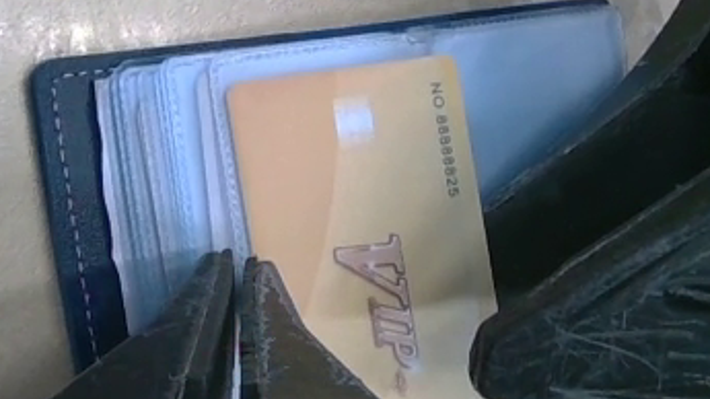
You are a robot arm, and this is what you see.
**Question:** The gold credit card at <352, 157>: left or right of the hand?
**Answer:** From what I can see, right.

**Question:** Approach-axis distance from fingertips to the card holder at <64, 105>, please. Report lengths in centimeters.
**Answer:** Estimated 1.8 cm.

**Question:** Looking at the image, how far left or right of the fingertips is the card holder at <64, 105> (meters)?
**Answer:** 0.030 m left, more or less.

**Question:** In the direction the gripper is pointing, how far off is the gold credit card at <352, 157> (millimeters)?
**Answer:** 25 mm ahead.

